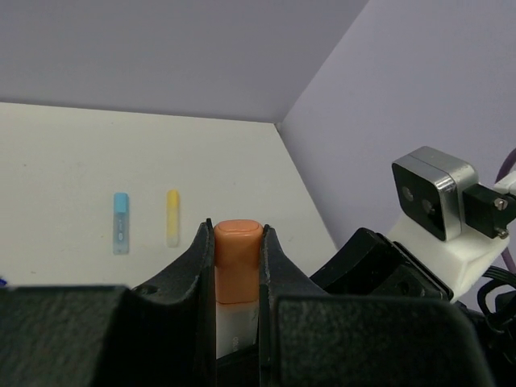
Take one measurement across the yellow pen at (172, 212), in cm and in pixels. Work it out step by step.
True size ≈ 11.7 cm
Endpoints: (172, 189), (172, 247)
Size in pixels = 247 - 189 = 58 px
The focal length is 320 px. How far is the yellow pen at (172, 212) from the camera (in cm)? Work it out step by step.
Depth = focal length · true size / size in pixels = 320 · 11.7 / 58 = 64.6 cm
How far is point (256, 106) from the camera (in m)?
0.856
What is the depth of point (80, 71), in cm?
58.8
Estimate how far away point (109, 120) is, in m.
0.666
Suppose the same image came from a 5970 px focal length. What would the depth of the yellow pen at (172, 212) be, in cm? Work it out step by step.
Depth = focal length · true size / size in pixels = 5970 · 11.7 / 58 = 1204.3 cm
